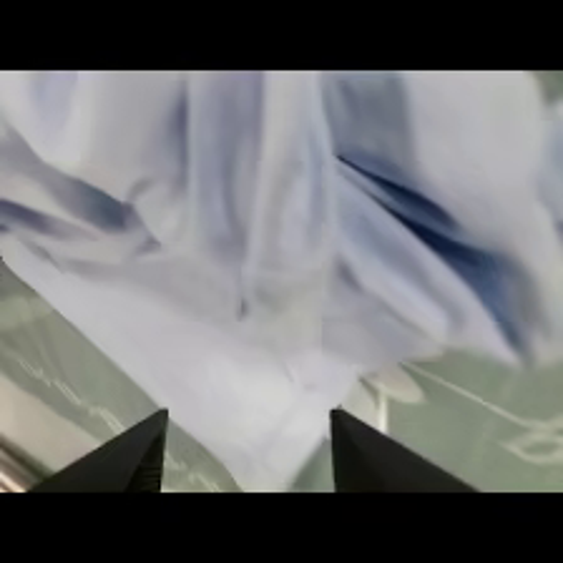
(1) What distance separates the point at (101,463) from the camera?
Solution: 14.6cm or so.
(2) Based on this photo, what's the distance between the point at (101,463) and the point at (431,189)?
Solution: ~14.2cm
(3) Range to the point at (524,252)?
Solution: Maybe 19.4cm.
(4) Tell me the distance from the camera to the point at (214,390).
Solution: 28.9cm, roughly.
